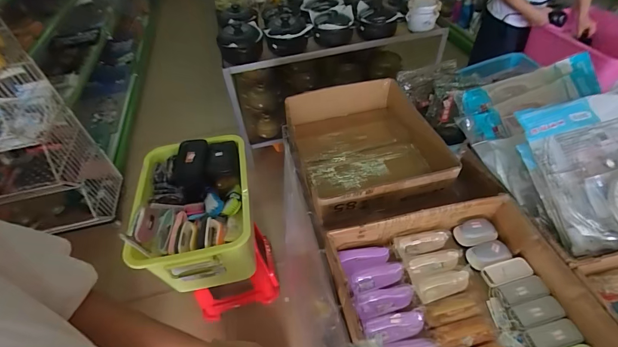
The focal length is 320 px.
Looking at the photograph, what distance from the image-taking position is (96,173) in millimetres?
1901

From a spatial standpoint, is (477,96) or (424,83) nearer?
(477,96)

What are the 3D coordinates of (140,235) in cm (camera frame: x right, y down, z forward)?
(-51.1, 18.7, 95.6)

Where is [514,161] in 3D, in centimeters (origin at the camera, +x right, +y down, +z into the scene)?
(54.8, -3.2, 84.0)

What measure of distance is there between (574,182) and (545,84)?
1.175ft

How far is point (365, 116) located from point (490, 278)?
27.24 inches

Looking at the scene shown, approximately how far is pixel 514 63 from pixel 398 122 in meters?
0.544

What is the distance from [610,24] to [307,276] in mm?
1911

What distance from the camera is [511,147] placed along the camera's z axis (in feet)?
2.729

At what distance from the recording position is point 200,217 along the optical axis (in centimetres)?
103.7

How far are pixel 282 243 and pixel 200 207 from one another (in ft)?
2.312

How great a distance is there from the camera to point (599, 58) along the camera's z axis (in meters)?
1.366

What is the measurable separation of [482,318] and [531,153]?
0.419 m

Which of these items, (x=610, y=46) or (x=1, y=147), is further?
(x=610, y=46)

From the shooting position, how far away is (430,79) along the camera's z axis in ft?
3.832

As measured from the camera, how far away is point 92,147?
1.898m

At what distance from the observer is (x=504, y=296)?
0.743 m

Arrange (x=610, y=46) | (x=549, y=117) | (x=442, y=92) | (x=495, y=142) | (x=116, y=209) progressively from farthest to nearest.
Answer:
(x=116, y=209) → (x=610, y=46) → (x=442, y=92) → (x=495, y=142) → (x=549, y=117)

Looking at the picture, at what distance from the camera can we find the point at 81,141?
1835 mm

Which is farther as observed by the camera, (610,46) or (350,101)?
(610,46)

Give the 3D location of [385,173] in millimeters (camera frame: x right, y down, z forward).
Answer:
(271, -2, 1114)

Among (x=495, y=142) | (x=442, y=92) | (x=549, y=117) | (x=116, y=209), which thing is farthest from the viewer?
(x=116, y=209)

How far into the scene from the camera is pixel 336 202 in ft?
2.835
